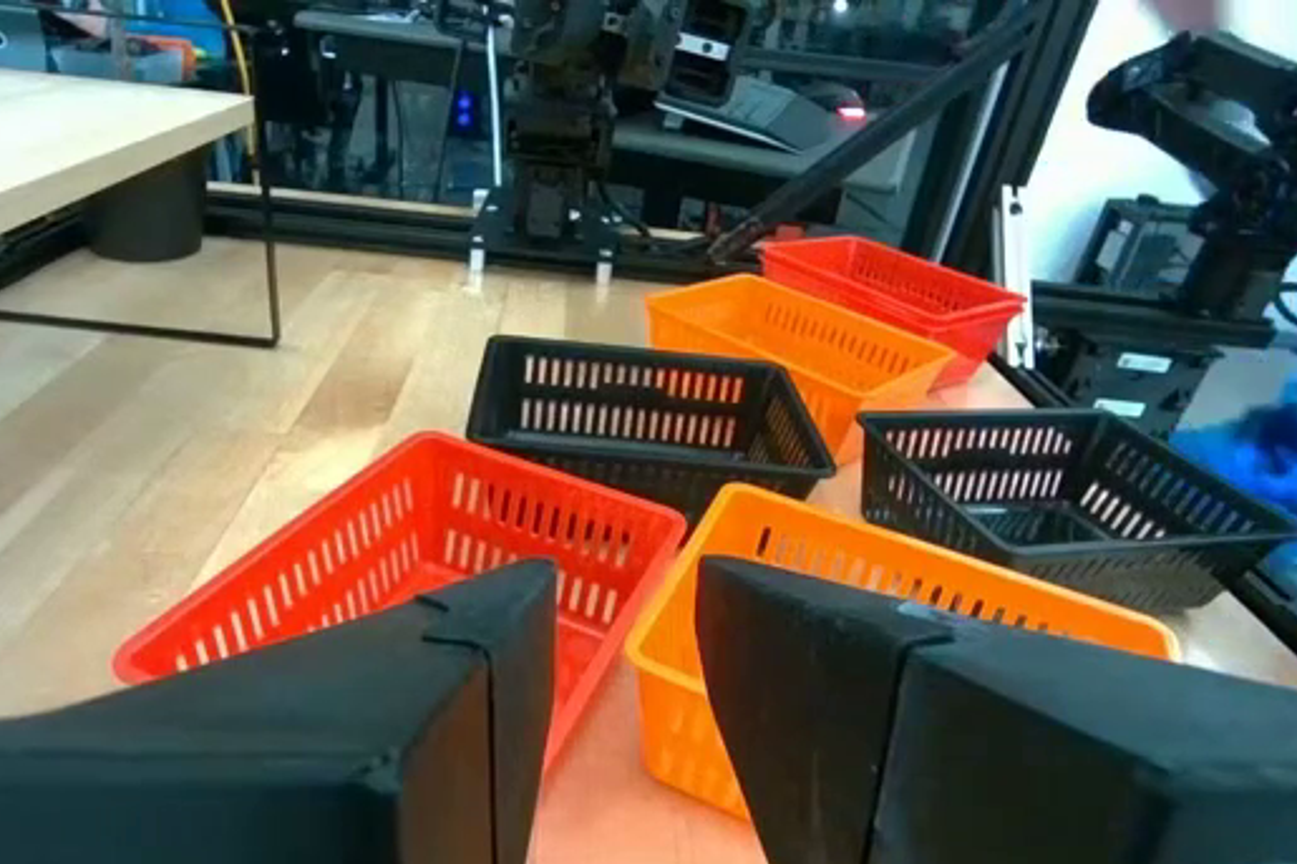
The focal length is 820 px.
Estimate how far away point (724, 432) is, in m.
0.430
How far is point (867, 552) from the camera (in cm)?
31.6
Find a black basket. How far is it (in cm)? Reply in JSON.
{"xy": [1043, 489], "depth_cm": 45.3}
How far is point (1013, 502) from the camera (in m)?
0.449
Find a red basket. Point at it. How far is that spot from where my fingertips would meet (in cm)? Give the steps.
Where the fingertips would meet: pixel (626, 602), depth ≈ 11.0 cm
Red basket: pixel (822, 275), depth ≈ 57.6 cm
Forward = object depth − fingertip depth = 57.6 − 11.0 = 46.6 cm
Right of the fingertips ≈ 18.2 cm
Down from the fingertips ≈ -14.9 cm
Straight-line distance = √(forward² + right² + down²) = √(46.6² + 18.2² + (-14.9)²) = 52.2 cm
